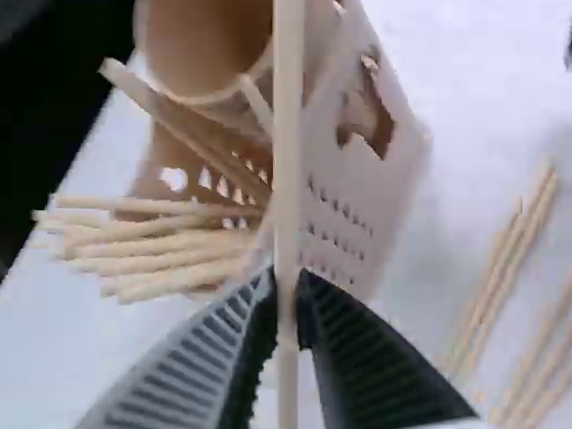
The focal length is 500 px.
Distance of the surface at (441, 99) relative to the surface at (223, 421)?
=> 30.0 centimeters
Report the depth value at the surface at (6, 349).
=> 46.0 centimeters
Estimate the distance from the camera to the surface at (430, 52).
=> 34.8 centimeters
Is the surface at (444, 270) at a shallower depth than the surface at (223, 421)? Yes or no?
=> no
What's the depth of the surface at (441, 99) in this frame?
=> 33.9 centimeters
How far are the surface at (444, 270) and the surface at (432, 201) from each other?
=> 4.5 centimeters
